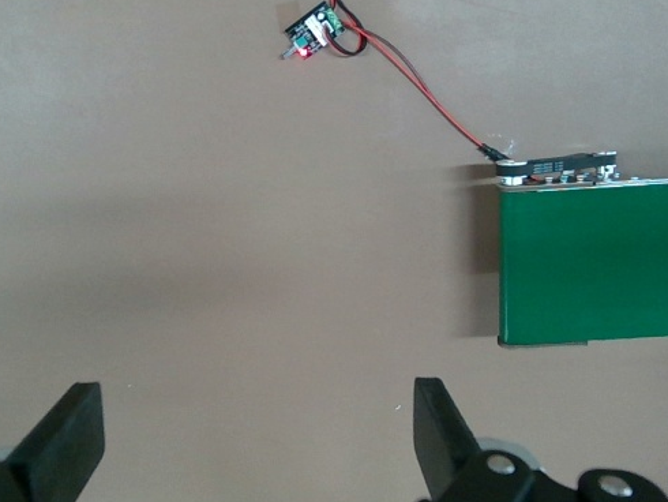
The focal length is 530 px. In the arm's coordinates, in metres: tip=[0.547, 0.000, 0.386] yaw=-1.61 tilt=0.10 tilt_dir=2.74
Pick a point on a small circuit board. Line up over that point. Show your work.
Small circuit board: pixel (310, 36)
Going straight down, the gripper lands at: (297, 185)
Gap right in the image ~ 0.016 m
Gap up in the image ~ 0.149 m
Image right, in the arm's axes = (cos(yaw), sin(yaw)) = (cos(-1.61), sin(-1.61)) = (-0.039, -0.999)
Image up, in the arm's axes = (-sin(yaw), cos(yaw)) = (0.999, -0.039)
Move = gap right * image right + gap up * image up = 0.016 * (-0.039, -0.999) + 0.149 * (0.999, -0.039) = (0.148, -0.022) m
Target = tip + move = (0.547, 0.000) + (0.148, -0.022) = (0.695, -0.022) m
Distance to move = sqrt(0.148**2 + (-0.022)**2) = 0.150 m
Lined up already (within 0.02 m)? 0.150 >= 0.02, so no
